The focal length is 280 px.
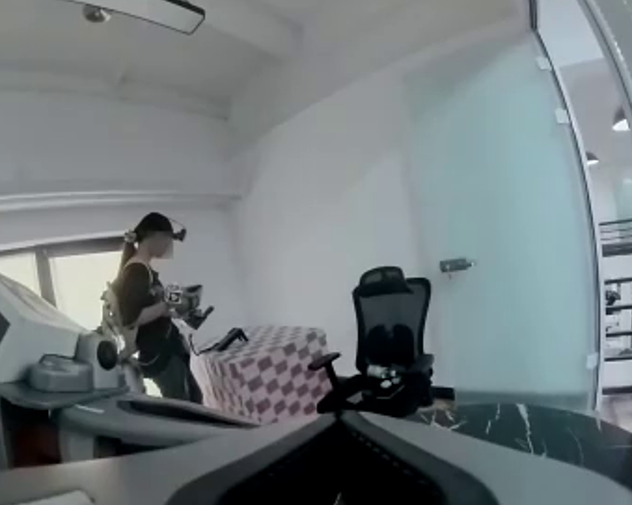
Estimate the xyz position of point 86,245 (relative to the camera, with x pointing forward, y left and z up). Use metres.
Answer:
(2.441, 2.295, 0.111)

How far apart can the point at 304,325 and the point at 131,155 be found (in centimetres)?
240.7

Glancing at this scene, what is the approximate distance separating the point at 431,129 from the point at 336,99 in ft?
2.902

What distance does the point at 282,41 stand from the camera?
240.7 centimetres

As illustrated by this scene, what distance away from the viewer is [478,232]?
154.8 cm

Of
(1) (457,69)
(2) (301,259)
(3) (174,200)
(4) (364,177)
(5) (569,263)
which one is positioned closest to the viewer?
(5) (569,263)

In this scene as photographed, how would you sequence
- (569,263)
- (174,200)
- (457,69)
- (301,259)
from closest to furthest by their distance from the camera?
(569,263) < (457,69) < (301,259) < (174,200)

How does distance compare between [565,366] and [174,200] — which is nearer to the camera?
[565,366]

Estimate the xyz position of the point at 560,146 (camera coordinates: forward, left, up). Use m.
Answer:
(1.210, -1.357, 0.638)

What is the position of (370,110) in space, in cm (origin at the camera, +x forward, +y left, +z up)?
(198.1, -38.7, 107.2)

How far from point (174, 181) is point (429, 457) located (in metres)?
3.277

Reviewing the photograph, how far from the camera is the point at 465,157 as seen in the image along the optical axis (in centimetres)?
156.8

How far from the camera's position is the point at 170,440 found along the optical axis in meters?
0.096

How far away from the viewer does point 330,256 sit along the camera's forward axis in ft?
7.525

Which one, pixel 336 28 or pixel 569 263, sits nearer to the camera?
pixel 569 263

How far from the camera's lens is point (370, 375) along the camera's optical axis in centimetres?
161.9

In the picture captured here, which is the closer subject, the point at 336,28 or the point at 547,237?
the point at 547,237

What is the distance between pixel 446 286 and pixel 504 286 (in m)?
0.368

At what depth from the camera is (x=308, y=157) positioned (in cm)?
239.6

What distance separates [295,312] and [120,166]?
2.239 m

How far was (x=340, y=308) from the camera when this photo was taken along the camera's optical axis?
2263mm

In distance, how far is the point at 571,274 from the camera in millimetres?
1211

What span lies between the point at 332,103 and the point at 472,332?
2.054 m
